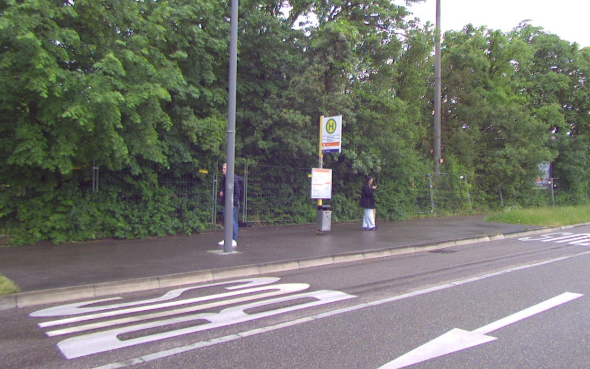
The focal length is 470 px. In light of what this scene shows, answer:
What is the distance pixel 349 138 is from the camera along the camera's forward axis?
56.6ft

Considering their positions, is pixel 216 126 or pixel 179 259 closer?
pixel 179 259

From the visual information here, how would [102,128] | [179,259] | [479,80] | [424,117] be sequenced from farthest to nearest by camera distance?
[479,80], [424,117], [102,128], [179,259]

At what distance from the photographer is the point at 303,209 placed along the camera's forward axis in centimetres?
1681

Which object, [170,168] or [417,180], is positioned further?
[417,180]

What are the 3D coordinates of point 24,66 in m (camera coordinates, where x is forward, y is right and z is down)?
(10.02, -5.74, -2.43)

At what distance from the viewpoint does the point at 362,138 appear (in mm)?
17785

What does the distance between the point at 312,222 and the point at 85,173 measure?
774cm

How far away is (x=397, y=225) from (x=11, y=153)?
11.8 meters

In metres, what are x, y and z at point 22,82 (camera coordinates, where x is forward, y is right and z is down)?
(9.68, -5.61, -2.02)

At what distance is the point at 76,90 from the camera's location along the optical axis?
969 centimetres

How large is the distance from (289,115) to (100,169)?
5.51 metres

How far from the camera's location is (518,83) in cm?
3144

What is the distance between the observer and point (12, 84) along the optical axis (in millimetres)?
9345

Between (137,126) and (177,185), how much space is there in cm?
365

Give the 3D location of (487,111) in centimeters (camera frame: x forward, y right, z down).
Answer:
(2535, 1037, -379)

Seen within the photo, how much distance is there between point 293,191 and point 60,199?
7560mm

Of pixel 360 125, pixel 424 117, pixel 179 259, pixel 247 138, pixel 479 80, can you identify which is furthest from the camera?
pixel 479 80

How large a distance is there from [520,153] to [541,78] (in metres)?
11.4

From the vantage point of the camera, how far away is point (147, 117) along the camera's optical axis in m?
11.5

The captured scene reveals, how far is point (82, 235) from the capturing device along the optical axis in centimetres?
1145

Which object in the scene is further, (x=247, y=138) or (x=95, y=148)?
(x=247, y=138)

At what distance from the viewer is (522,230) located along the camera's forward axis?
16.1 m
